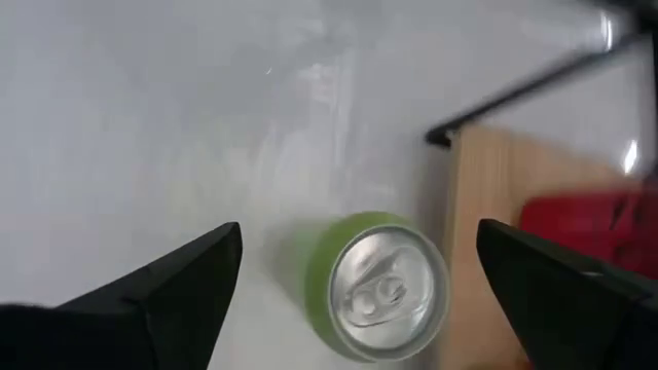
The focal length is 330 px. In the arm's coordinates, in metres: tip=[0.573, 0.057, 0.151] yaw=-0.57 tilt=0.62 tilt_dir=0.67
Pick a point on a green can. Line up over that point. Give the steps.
Green can: pixel (375, 283)
Where the gripper would land: (336, 247)
Gap right in the image ~ 0.016 m
Gap up in the image ~ -0.014 m
Image right, in the arm's axes = (cos(yaw), sin(yaw)) = (cos(-0.57), sin(-0.57)) = (0.842, -0.540)
Image up, in the arm's axes = (-sin(yaw), cos(yaw)) = (0.540, 0.842)
Move = gap right * image right + gap up * image up = 0.016 * (0.842, -0.540) + (-0.014) * (0.540, 0.842) = (0.006, -0.020) m
Goal = tip + move = (0.573, 0.057) + (0.006, -0.020) = (0.579, 0.037) m
Length of the move = sqrt(0.006**2 + (-0.020)**2) = 0.021 m
Lined up to begin with (within 0.02 m)? 0.021 >= 0.02, so no
